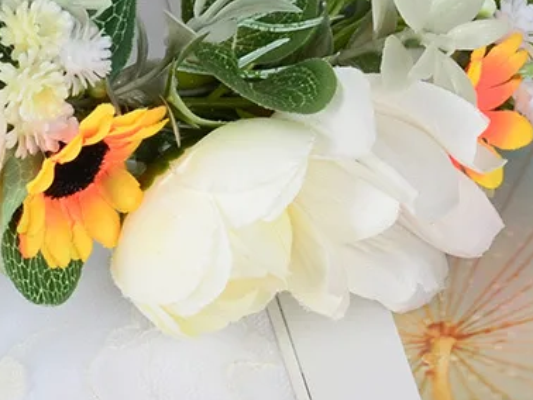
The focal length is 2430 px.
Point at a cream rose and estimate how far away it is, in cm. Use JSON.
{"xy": [253, 220], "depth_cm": 49.2}
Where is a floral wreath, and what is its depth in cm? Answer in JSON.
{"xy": [23, 37], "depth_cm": 48.8}
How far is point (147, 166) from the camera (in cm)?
52.0
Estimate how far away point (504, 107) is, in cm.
53.0
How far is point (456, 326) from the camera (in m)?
0.55
